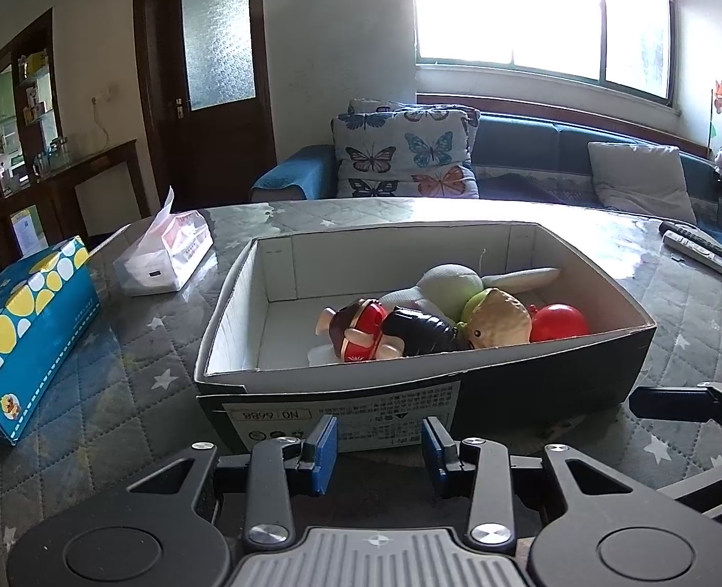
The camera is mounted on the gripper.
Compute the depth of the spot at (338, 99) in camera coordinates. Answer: Somewhere near 184.3 cm.
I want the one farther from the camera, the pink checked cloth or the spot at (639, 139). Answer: I can't find the pink checked cloth in this picture.
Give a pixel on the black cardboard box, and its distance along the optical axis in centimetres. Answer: (547, 383), 19.4 cm
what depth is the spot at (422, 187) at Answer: Close to 155.5 cm.
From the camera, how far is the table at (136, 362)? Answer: Maybe 30.6 cm.
